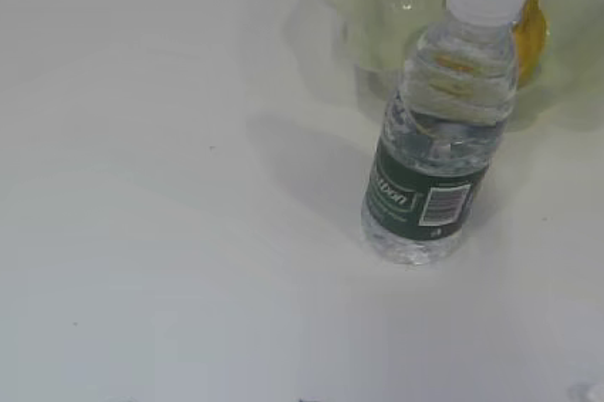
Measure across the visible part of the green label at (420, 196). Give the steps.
Real span: about 5.3 cm
Opposite edges: (369, 183), (467, 208)
Span in the image = sqrt((467 - 369)^2 + (208 - 183)^2) = 101 px
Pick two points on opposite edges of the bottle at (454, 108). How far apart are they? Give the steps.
Real span: about 5.4 cm
Opposite edges: (398, 86), (504, 128)
Span in the image = sqrt((504 - 398)^2 + (128 - 86)^2) = 114 px
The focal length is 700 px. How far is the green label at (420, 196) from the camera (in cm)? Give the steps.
Distance from the camera = focal length * real span / span in the image = 700 * 5.3 / 101 = 36.7 cm
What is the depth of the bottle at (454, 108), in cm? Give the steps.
Distance from the camera = focal length * real span / span in the image = 700 * 5.4 / 114 = 33.2 cm
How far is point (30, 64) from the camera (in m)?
0.537
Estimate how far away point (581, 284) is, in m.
0.404
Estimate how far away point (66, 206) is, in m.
0.454
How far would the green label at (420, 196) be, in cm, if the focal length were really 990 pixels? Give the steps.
Distance from the camera = focal length * real span / span in the image = 990 * 5.3 / 101 = 52.0 cm
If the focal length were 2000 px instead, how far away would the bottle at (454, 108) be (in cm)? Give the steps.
Distance from the camera = focal length * real span / span in the image = 2000 * 5.4 / 114 = 94.7 cm
